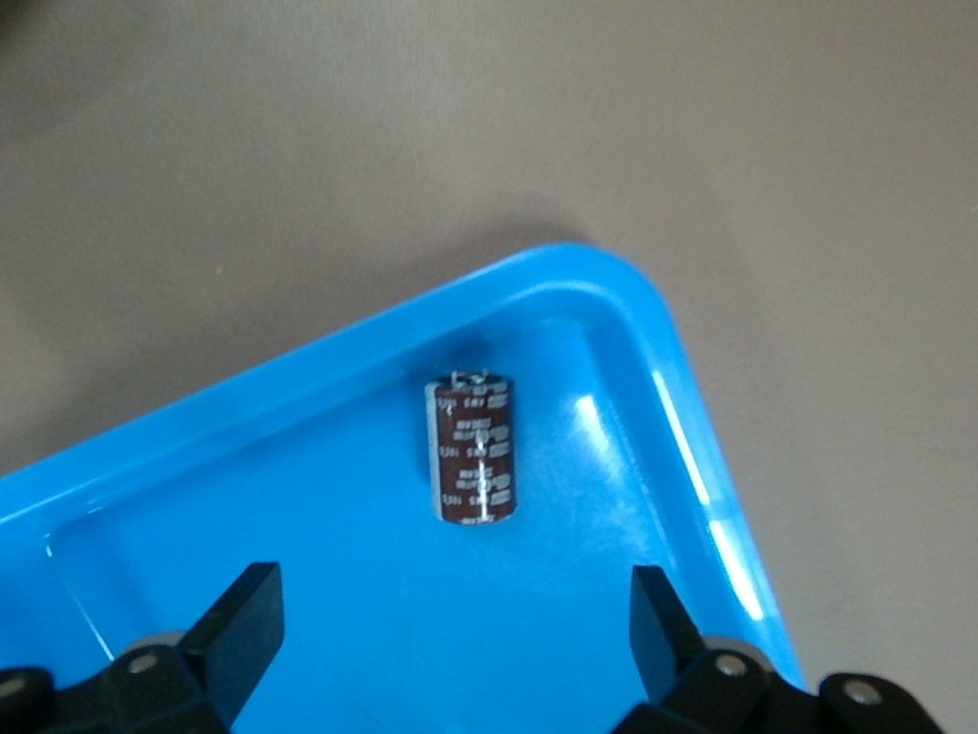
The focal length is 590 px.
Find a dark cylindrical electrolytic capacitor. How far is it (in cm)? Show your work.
Position in the image: (469, 405)
Opposite edges: (468, 373), (474, 523)
Apparent size = sqrt((474 - 468)^2 + (523 - 373)^2) = 150 px
Physical size ≈ 4.9 cm
Distance = focal length * physical size / apparent size = 590 * 4.9 / 150 = 19.3 cm
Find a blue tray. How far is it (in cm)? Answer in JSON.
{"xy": [430, 626], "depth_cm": 23.1}
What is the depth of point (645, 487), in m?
0.22
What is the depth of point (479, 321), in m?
0.18
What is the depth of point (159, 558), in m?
0.22
